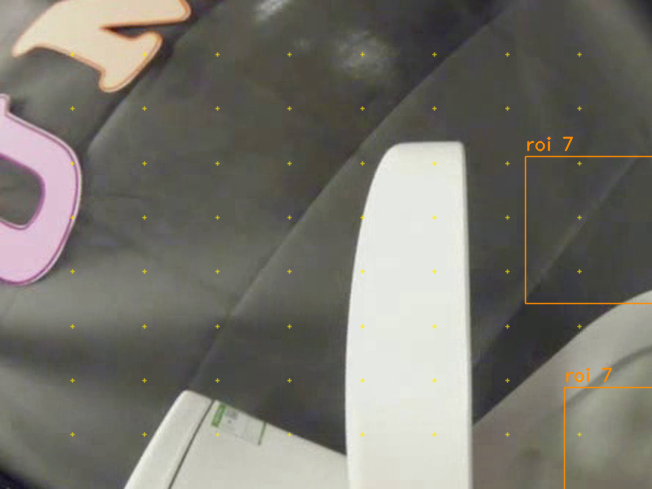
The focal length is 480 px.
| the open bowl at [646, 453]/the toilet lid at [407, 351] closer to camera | The toilet lid. |
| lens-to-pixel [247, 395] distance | 681mm. |
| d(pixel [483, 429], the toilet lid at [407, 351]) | 352mm. |
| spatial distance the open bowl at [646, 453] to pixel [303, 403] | 487mm. |
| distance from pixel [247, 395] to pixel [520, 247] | 476mm. |
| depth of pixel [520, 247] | 668mm. |
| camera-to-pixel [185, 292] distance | 686mm. |
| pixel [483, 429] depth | 410mm. |
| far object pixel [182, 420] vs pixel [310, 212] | Pixel [310, 212]. |
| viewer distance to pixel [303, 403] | 680mm. |
